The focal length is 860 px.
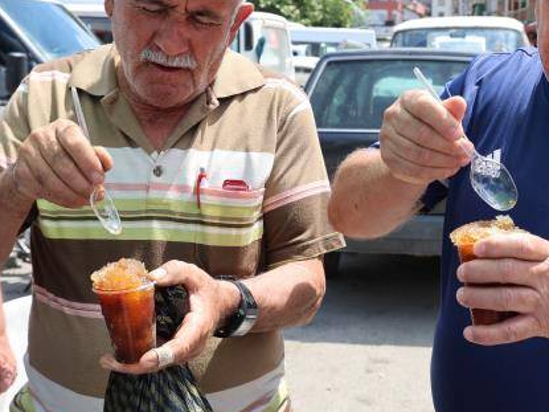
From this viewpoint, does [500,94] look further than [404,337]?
No

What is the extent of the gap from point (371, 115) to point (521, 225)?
511 cm

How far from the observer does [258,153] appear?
6.59ft

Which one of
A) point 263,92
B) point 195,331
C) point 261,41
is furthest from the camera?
point 261,41

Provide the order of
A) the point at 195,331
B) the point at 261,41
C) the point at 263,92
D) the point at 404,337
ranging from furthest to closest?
1. the point at 261,41
2. the point at 404,337
3. the point at 263,92
4. the point at 195,331

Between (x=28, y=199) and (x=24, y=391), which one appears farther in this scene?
(x=24, y=391)

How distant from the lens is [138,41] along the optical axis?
6.43 feet

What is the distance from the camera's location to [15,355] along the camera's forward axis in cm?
313

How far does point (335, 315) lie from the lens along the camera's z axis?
6549mm

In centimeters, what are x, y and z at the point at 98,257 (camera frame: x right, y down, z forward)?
(-38, 11, 197)

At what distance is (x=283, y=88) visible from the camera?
2.15m

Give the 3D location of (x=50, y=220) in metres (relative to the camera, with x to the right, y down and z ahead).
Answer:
(-0.49, 0.03, 1.98)

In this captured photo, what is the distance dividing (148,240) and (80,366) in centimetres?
32

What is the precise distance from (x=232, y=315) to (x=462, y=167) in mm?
586

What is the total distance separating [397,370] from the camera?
5370 mm

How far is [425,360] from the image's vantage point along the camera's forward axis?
18.1 ft

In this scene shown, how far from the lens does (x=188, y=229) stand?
1.97 metres

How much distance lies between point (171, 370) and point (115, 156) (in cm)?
51

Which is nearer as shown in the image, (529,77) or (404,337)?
(529,77)

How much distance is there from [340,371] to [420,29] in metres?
7.02

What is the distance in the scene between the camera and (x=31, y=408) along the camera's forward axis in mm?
2116

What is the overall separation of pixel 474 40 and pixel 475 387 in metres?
9.12

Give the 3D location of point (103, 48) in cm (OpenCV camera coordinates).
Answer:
(-43, -40, 223)
